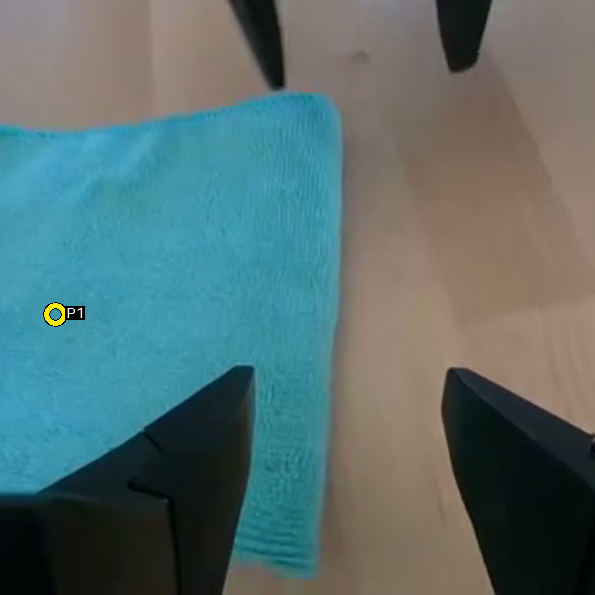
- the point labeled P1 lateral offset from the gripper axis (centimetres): left 10.3
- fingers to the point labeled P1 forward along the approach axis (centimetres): 8.7
